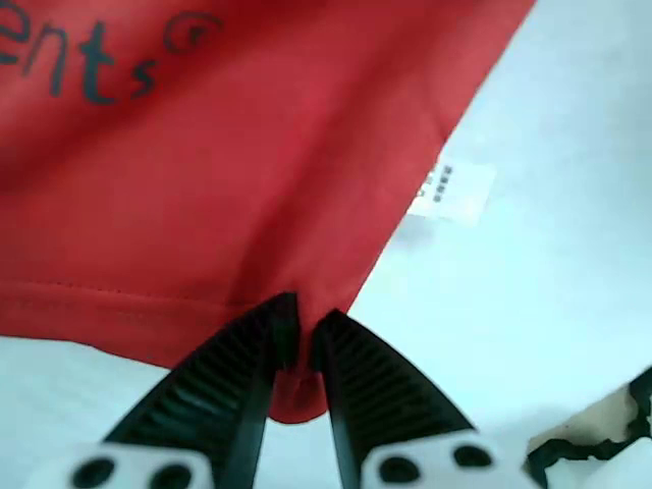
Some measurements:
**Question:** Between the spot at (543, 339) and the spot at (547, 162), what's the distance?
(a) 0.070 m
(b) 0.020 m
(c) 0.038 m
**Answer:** (a) 0.070 m

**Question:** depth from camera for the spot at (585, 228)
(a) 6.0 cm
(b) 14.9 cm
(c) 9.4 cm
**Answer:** (b) 14.9 cm

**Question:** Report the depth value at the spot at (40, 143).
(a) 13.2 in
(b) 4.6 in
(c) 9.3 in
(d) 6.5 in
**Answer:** (b) 4.6 in

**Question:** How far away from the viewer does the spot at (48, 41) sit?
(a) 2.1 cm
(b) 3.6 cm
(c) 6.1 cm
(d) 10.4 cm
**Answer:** (d) 10.4 cm

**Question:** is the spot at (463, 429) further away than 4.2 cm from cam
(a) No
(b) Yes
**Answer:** (b) Yes

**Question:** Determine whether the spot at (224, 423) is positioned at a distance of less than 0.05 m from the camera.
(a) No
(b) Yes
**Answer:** (a) No

